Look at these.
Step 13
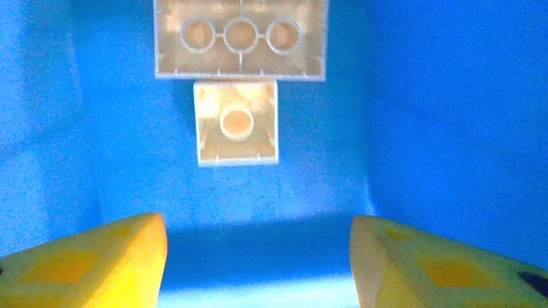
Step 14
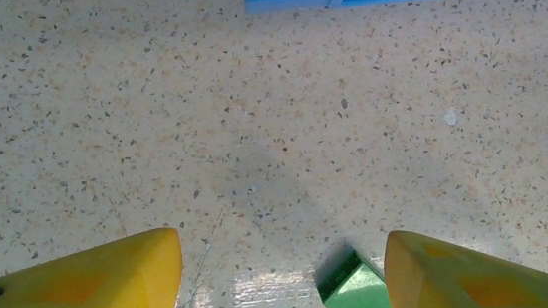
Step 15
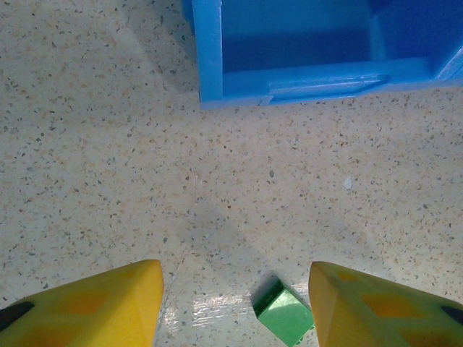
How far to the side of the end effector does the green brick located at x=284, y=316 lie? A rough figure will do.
37 millimeters right

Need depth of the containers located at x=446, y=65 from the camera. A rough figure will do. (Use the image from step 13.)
99 millimeters

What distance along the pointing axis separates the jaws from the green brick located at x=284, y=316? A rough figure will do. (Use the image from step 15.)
72 millimeters

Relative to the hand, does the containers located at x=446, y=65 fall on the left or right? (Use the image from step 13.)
Right

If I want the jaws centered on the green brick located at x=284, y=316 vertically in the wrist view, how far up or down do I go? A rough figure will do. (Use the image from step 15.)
119 millimeters down

